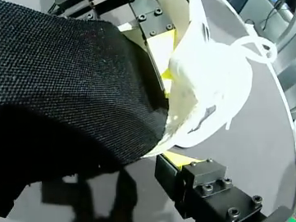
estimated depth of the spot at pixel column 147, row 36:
10.6cm
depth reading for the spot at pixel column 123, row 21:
25.3cm
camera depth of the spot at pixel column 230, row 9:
39.4cm
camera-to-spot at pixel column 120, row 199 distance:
16.9cm
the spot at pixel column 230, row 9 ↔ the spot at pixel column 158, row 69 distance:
45.1cm
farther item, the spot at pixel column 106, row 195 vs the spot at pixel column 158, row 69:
the spot at pixel column 106, row 195
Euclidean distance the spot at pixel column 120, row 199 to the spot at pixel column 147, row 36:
15.9cm
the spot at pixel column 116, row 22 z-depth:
24.8cm
